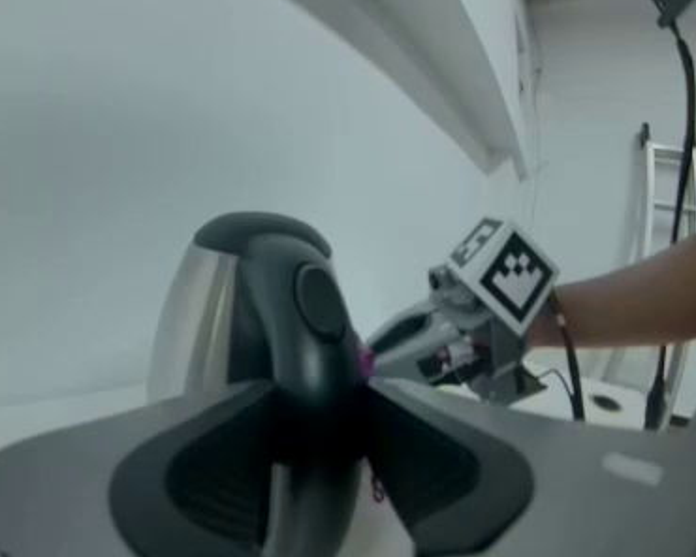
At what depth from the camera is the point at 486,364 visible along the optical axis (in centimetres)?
23.3

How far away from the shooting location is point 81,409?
226 mm

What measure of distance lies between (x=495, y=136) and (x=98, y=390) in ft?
4.291

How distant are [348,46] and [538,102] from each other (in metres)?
1.723

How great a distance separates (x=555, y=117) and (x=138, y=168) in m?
2.063

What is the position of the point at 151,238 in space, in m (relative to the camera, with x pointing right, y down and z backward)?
(-0.210, -0.041, -0.258)

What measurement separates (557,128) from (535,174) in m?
0.339

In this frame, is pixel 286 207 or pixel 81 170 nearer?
pixel 81 170

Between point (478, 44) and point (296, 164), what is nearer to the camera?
point (296, 164)

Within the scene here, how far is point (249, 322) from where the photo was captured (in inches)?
3.86

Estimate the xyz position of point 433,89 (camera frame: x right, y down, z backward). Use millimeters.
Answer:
(231, -474, -627)

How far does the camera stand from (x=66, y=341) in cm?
20.9

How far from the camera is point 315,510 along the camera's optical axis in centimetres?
9.0

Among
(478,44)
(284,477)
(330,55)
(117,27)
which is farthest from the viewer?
(478,44)

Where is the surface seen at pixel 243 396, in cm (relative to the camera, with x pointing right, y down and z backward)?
(-3.0, 3.5, -7.8)

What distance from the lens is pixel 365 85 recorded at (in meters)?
0.438

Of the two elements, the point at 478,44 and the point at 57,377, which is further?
the point at 478,44

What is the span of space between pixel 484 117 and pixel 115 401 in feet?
3.744

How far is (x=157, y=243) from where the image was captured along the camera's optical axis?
0.265 metres

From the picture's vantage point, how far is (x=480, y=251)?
21.5 centimetres

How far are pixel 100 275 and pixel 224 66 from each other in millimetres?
272

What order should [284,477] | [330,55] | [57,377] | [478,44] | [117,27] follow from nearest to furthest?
[284,477]
[117,27]
[57,377]
[330,55]
[478,44]

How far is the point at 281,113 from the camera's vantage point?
333 mm
